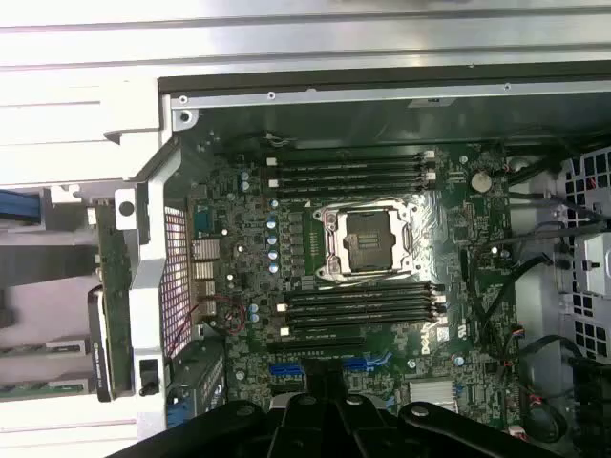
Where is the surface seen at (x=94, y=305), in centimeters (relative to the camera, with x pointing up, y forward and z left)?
(-5.7, 29.3, 16.6)

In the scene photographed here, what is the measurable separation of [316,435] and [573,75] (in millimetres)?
246

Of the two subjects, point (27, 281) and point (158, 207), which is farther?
point (27, 281)

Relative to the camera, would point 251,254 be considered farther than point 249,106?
Yes

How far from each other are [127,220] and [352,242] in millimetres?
203

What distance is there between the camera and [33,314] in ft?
1.19

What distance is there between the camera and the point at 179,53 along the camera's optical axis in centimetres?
38.2

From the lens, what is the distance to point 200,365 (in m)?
0.29

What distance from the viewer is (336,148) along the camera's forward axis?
0.36m

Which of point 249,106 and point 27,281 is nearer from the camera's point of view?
point 249,106

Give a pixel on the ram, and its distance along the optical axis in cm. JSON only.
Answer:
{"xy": [48, 350], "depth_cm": 35.0}

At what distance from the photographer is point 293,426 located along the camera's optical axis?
92 mm

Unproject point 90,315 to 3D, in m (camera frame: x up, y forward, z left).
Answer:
(-0.065, 0.293, 0.169)

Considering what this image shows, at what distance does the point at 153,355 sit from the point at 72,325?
213 millimetres

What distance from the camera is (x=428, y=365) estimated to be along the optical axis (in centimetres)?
36.1

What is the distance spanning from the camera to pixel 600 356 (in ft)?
1.10

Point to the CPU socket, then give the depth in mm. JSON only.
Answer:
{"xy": [368, 239], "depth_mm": 359}

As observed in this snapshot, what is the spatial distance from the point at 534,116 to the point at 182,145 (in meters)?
0.25

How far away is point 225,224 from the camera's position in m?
0.36
